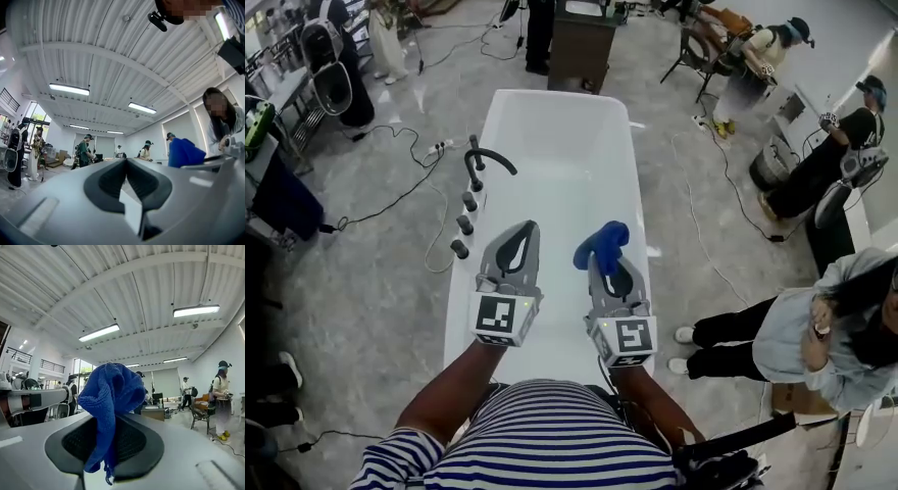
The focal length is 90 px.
pixel (118, 298) depth (from camera):
1.6 meters.
depth of pixel (72, 306):
1.6 meters.
viewer distance to pixel (81, 292):
1.2 meters.
depth of pixel (132, 320):
2.3 meters.
pixel (151, 409) depth from viewpoint:
1.8 meters.
